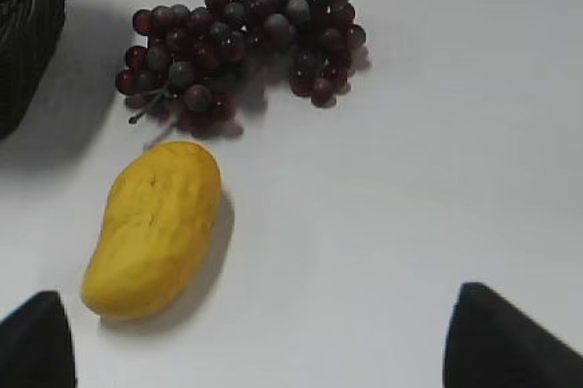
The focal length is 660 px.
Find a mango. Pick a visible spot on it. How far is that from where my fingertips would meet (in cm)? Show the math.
Where the fingertips would meet: at (264, 343), depth ≈ 12.1 cm
Mango: at (165, 197), depth ≈ 36.0 cm
Forward = object depth - fingertip depth = 36.0 - 12.1 = 23.9 cm
Right of the fingertips ≈ -5.7 cm
Down from the fingertips ≈ -3.0 cm
Total distance = √(forward² + right² + down²) = √(23.9² + (-5.7)² + (-3.0)²) = 24.8 cm
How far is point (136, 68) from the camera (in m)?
0.449
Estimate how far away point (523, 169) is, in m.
0.449
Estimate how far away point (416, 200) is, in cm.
42.9
